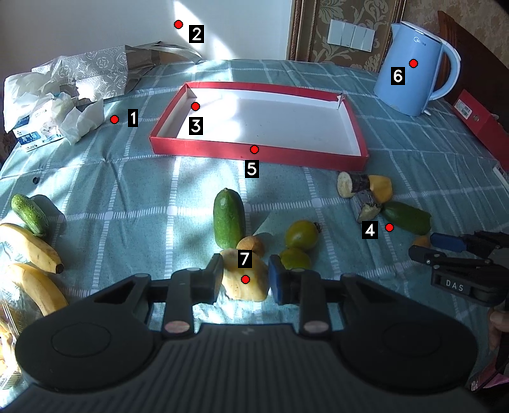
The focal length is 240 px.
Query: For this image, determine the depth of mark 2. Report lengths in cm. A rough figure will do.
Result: Roughly 60 centimeters.
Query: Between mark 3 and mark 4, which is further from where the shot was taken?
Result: Mark 3.
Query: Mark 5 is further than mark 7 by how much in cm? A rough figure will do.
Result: Roughly 17 centimeters.
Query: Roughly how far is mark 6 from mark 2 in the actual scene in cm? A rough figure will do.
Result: Roughly 70 centimeters.
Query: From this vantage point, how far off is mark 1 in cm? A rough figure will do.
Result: Roughly 39 centimeters.
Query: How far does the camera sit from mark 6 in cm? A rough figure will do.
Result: Roughly 38 centimeters.
